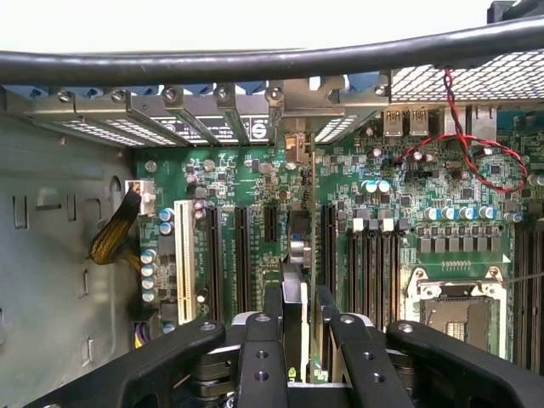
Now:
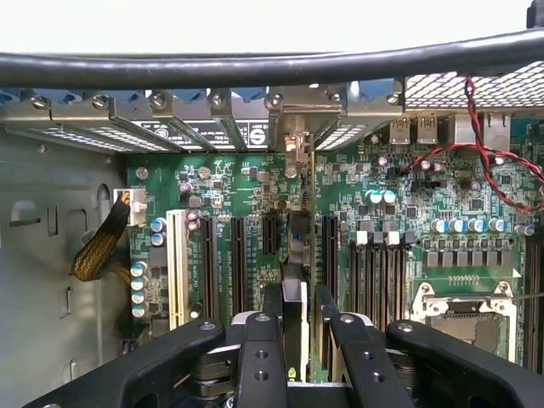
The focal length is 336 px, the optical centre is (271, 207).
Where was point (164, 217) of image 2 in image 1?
[172, 207]
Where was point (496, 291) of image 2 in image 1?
[487, 275]
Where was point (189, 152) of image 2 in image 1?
[194, 146]
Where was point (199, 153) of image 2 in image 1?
[204, 147]
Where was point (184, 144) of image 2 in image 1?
[190, 138]
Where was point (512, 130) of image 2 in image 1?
[499, 122]
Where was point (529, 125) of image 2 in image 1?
[516, 117]
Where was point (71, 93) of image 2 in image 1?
[94, 88]
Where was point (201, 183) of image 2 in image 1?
[206, 175]
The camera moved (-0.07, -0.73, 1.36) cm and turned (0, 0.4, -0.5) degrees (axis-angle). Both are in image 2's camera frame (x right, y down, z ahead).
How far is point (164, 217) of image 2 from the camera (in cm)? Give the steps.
In image 1: (172, 207)
Lens distortion: small
With the camera's turn undone = (172, 207) rotated by (0, -0.4, 0.5) degrees = (169, 206)
Disparity in y = 206 - 217 = -11 px
Pixels from centre = 206 - 207 = -1 px
Depth = (focal length * move down - pixels from centre * move ahead) / disparity = (336 * (-0.73) - (-1) * 1.36) / (-11) = (-245.28 - (-1.36)) / (-11) = -243.92 / (-11) = 22.2 cm
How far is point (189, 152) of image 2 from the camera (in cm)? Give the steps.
In image 1: (194, 146)
Lens distortion: small
With the camera's turn undone = (194, 146) rotated by (0, -0.4, 0.5) degrees = (192, 145)
Disparity in y = 145 - 152 = -7 px, too small to triangulate
Depth: about 22.5 cm
